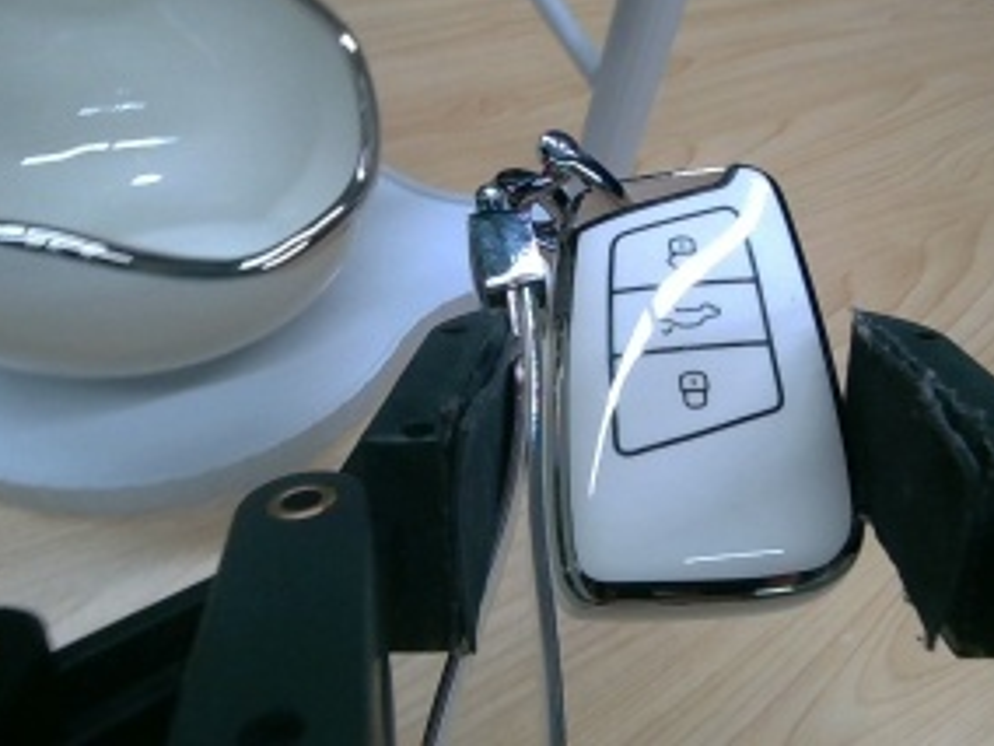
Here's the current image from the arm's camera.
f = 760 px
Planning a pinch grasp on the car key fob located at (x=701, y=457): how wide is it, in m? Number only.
0.036
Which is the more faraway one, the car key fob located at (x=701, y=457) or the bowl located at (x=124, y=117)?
bowl
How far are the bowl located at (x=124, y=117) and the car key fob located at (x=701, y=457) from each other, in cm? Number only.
23.2
